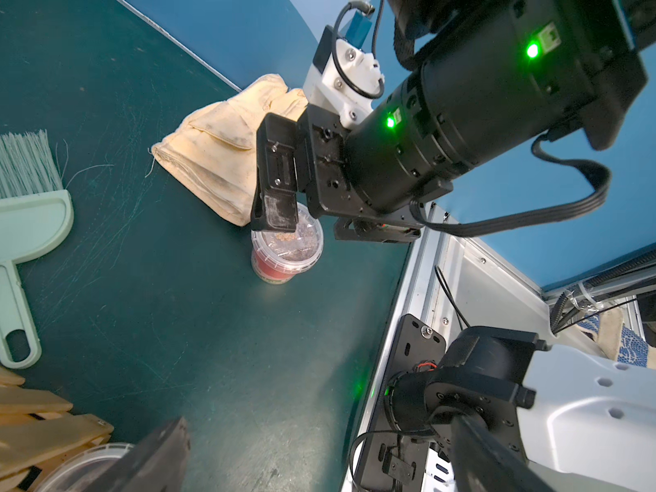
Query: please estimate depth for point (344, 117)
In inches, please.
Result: ~7.6 in
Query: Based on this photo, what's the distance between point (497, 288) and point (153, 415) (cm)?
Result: ~48.5 cm
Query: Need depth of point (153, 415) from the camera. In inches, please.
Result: ~8.1 in
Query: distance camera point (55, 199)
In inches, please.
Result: ~9.3 in
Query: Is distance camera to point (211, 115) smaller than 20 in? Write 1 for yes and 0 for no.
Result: 1
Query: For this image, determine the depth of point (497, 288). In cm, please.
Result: ~45.3 cm
